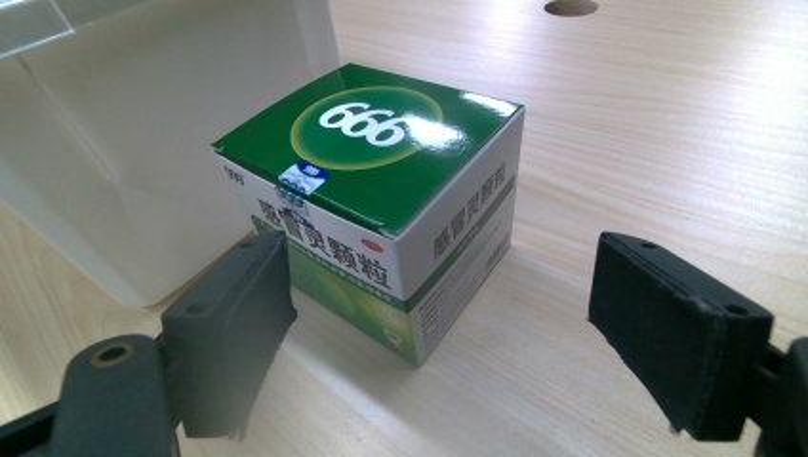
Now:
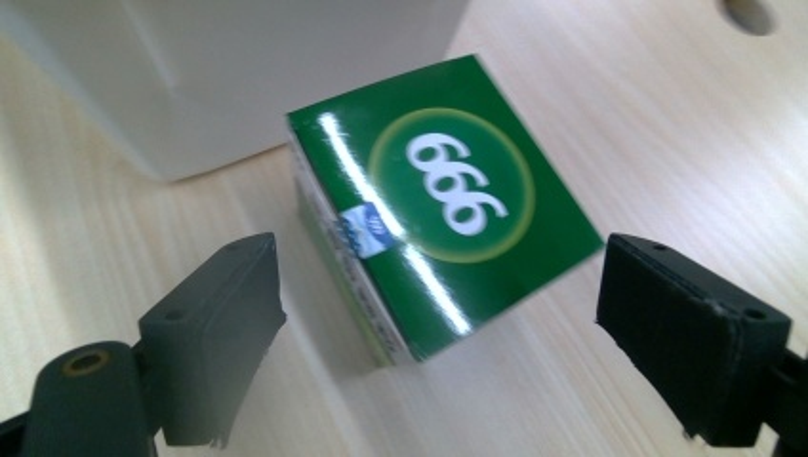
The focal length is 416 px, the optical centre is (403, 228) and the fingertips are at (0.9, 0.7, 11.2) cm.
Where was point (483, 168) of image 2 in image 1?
[386, 107]
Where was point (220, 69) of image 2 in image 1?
[152, 151]
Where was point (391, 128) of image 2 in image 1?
[300, 117]
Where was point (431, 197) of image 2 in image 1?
[351, 137]
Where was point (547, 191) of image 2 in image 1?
[447, 97]
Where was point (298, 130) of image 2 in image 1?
[225, 149]
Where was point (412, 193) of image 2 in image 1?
[334, 141]
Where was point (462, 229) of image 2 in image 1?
[386, 143]
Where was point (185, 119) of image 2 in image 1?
[140, 215]
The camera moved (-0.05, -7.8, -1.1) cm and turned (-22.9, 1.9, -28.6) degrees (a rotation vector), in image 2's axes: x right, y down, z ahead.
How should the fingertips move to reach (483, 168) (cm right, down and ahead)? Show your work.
In image 1: (386, 107)
Lens distortion: small
Without the rotation = (386, 107) rotated by (22.9, -1.9, 28.6) degrees = (489, -97)
Parallax in y = -97 − 168 = -265 px
Pixels from centre = -97 − 228 = -325 px
Depth = (focal length × move down − pixels from centre × move ahead) / parallax = (416 × (-7.8) − (-325) × (-1.1)) / (-265) = (-3244.8 − 357.5) / (-265) = -3602.3 / (-265) = 13.6 cm
Right of the camera = (x − centre x) × depth / focal length = (483 − 403) × 13.6 / 416 = 2.6 cm
Down from the camera = (y − centre y) × depth / focal length = (168 − 228) × 13.6 / 416 = -2.0 cm
Offset = (right, down, depth) − fingertips = (2.6, -2.0, 13.6) − (0.9, 0.7, 11.2) = (1.7, -2.7, 2.4) cm
Between the fingers? no
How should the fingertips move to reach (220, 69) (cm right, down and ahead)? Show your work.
In image 1: (152, 151)
Lens distortion: small
Without the rotation = (152, 151) rotated by (22.9, -1.9, 28.6) degrees = (201, -203)
Parallax in y = -203 − 69 = -272 px
Pixels from centre = -203 − 228 = -431 px
Depth = (focal length × move down − pixels from centre × move ahead) / parallax = (416 × (-7.8) − (-431) × (-1.1)) / (-272) = (-3244.8 − 474.1) / (-272) = -3718.9 / (-272) = 13.7 cm
Right of the camera = (x − centre x) × depth / focal length = (220 − 403) × 13.7 / 416 = -6.0 cm
Down from the camera = (y − centre y) × depth / focal length = (69 − 228) × 13.7 / 416 = -5.2 cm
Offset = (right, down, depth) − fingertips = (-6.0, -5.2, 13.7) − (0.9, 0.7, 11.2) = (-6.9, -5.9, 2.5) cm
Between the fingers? no
